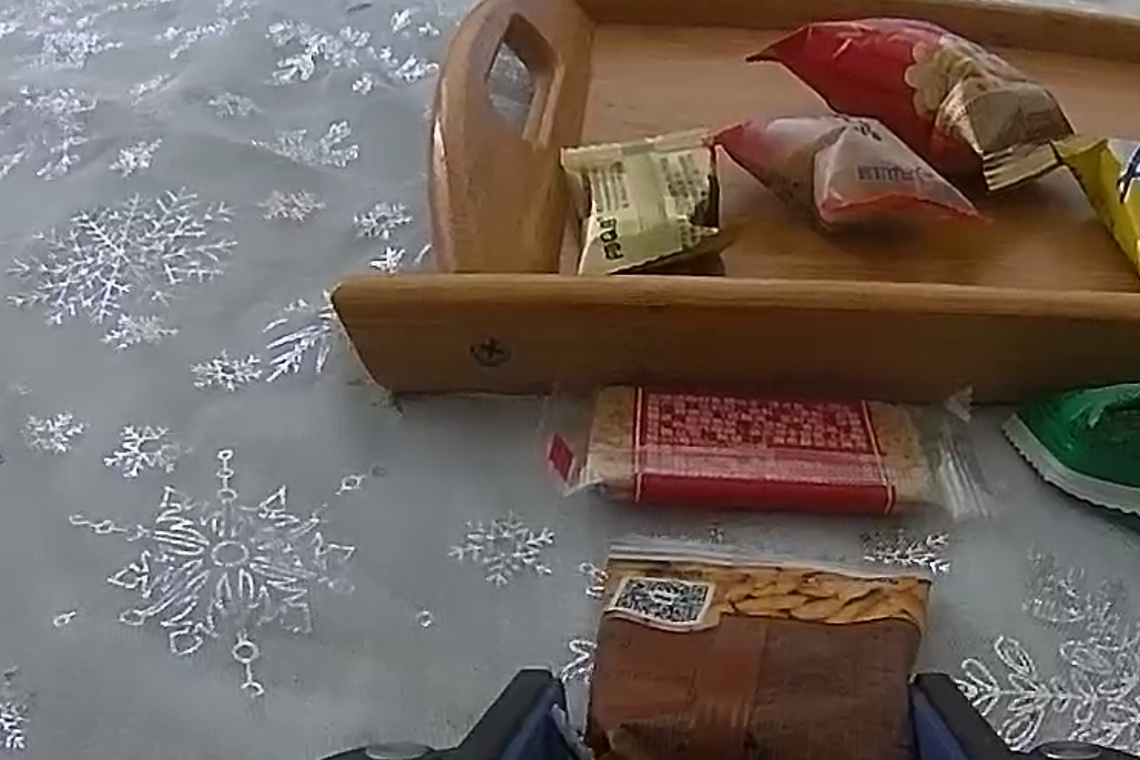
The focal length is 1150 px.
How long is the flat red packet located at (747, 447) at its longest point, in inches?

3.0 inches.

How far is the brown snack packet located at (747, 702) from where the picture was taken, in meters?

0.140 meters.

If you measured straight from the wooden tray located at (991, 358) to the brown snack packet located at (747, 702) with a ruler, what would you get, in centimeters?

11.9 centimeters.

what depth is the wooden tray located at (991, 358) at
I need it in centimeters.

23.5 centimeters.

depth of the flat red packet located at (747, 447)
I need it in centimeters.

21.4 centimeters.

